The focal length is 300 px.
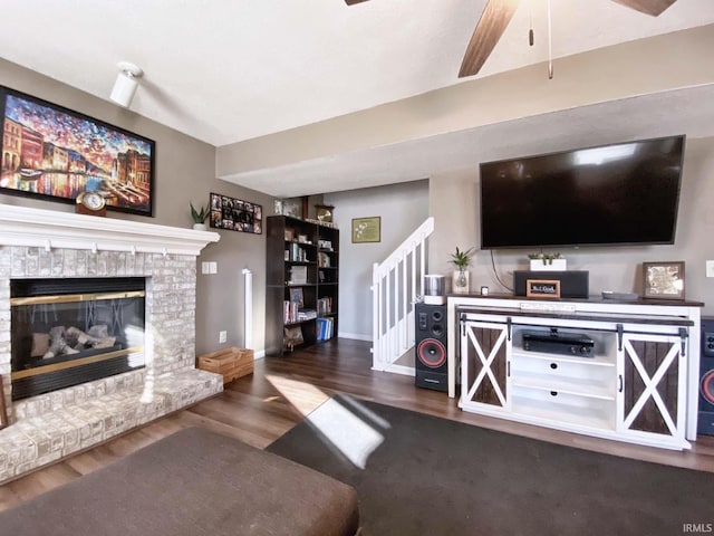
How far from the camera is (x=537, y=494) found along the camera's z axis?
1.54 meters

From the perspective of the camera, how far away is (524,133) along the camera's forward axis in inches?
89.9

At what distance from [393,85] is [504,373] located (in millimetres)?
2315

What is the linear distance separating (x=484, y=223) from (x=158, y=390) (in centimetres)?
306

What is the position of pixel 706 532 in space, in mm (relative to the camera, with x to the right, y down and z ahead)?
(1515, 1143, 1314)

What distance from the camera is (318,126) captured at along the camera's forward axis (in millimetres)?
2738

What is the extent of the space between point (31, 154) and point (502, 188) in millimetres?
3494

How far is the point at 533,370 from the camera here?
2559mm

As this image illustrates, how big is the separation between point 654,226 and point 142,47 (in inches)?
143

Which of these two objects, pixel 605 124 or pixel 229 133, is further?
pixel 229 133

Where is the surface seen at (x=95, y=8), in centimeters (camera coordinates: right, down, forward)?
(-137, -136, 159)

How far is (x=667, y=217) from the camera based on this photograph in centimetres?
213

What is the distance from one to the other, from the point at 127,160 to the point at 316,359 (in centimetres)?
278

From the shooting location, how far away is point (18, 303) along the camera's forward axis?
204 cm

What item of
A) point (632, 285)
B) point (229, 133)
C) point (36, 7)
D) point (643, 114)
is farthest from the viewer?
point (229, 133)

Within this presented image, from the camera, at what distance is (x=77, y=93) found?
7.56ft

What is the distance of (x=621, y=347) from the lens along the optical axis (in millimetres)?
2033

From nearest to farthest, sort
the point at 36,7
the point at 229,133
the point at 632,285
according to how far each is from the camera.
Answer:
the point at 36,7, the point at 632,285, the point at 229,133

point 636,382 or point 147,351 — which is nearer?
point 636,382

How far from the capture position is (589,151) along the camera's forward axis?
224 cm

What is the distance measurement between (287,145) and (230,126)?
56cm

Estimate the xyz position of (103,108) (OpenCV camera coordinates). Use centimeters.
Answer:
(-205, -128, 245)
